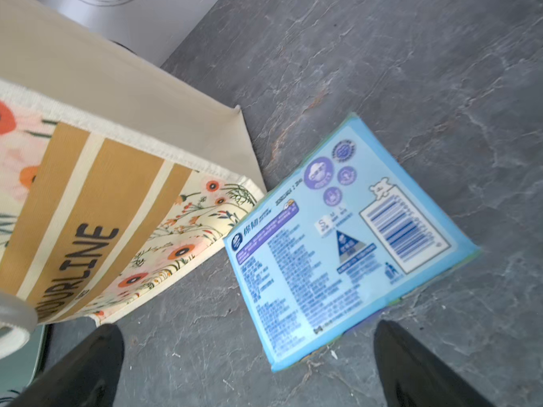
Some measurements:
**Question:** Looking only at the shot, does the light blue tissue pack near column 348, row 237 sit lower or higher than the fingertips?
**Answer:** Higher

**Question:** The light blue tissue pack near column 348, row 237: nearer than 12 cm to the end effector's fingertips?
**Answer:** Yes

